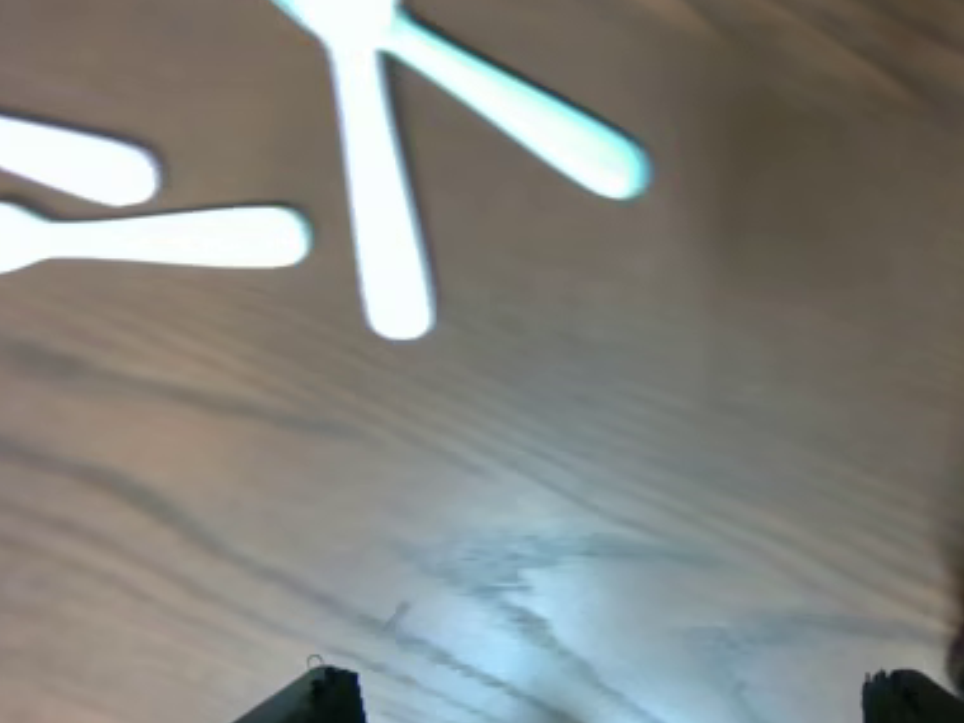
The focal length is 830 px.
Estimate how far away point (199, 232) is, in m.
0.316
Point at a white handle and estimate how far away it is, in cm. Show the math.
Location: (589, 153)
Opposite edges: (390, 33), (645, 185)
Apparent size = sqrt((645 - 390)**2 + (185 - 33)**2) = 297 px
Actual size ~ 10.9 cm
Depth = focal length * actual size / apparent size = 830 * 10.9 / 297 = 30.5 cm
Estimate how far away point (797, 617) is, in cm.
31.1
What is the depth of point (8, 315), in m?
0.326
